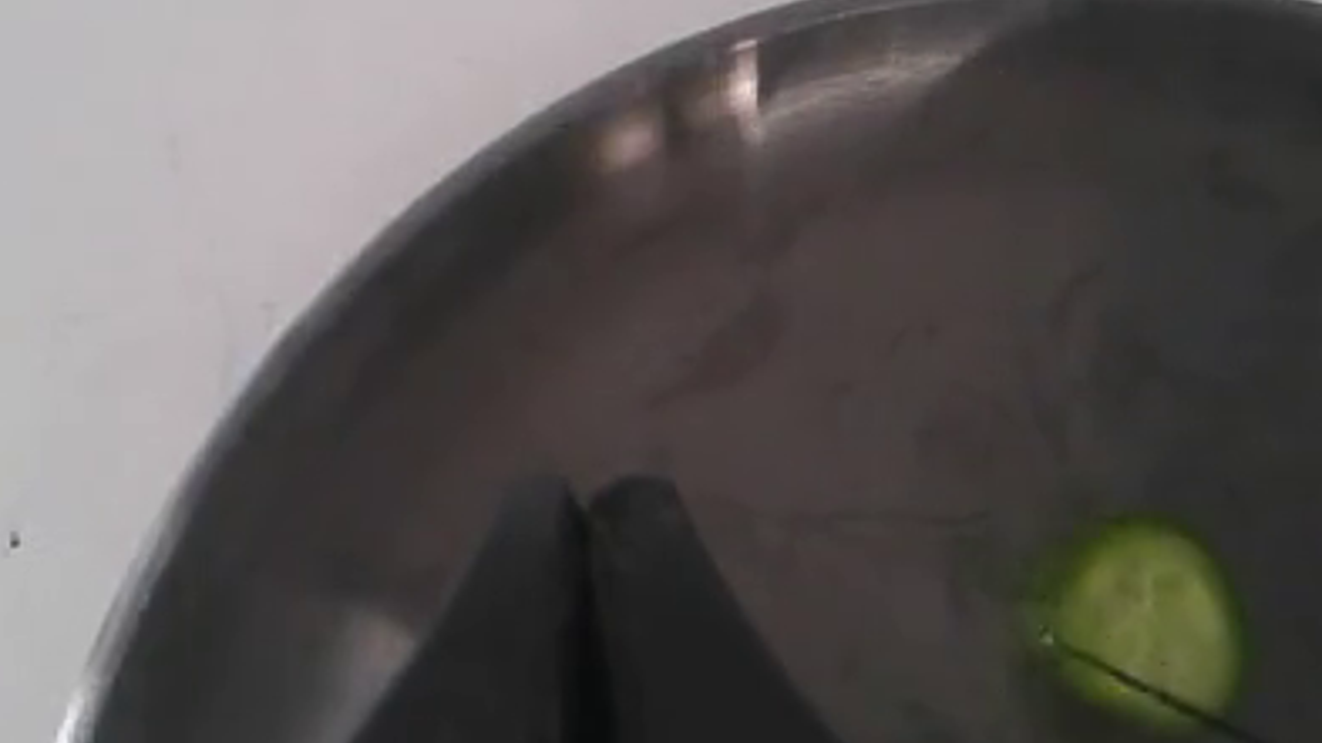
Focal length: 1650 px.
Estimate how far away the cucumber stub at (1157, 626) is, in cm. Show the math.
True size ≈ 2.5 cm
Opposite edges: (1055, 576), (1239, 667)
Size in the image = √((1239 - 1055)² + (667 - 576)²) = 205 px
Depth = focal length · true size / size in the image = 1650 · 2.5 / 205 = 20.1 cm
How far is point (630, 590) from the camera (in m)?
0.10
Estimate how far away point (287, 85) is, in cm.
23.5
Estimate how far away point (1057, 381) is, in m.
0.22
